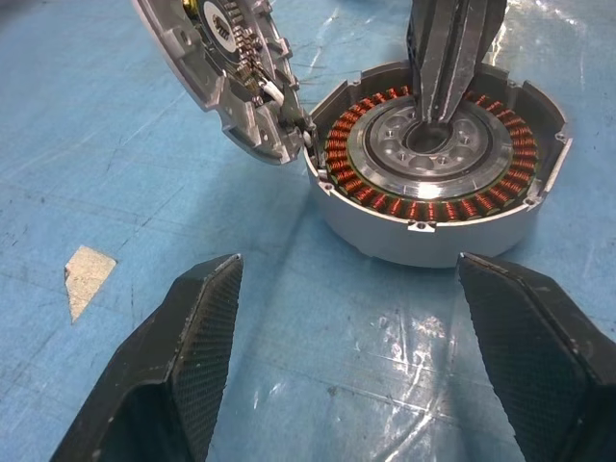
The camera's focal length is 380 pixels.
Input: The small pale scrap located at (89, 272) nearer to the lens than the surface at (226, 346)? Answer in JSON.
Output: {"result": false}
